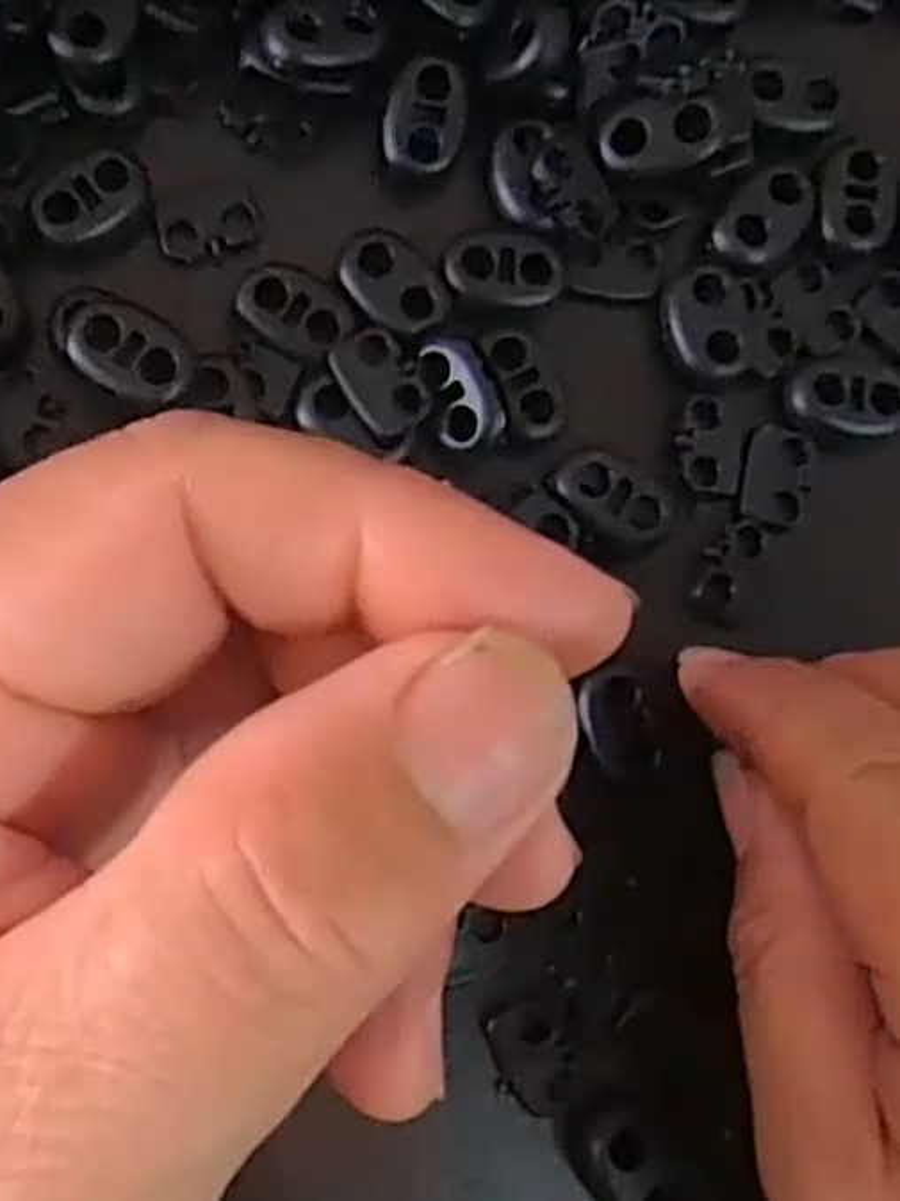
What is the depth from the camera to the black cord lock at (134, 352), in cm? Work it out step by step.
Edges: (67, 318), (188, 385)
Actual size parallel to the image plane ≈ 2.2 cm
Apparent size = sqrt((188 - 67)^2 + (385 - 318)^2) = 138 px
Focal length ≈ 1170 px
Depth = focal length * actual size / apparent size = 1170 * 2.2 / 138 = 18.7 cm
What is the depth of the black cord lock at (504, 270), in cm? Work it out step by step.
Edges: (443, 269), (563, 269)
Actual size parallel to the image plane ≈ 2.0 cm
Apparent size = 563 - 443 = 120 px
Depth = focal length * actual size / apparent size = 1170 * 2.0 / 120 = 19.5 cm
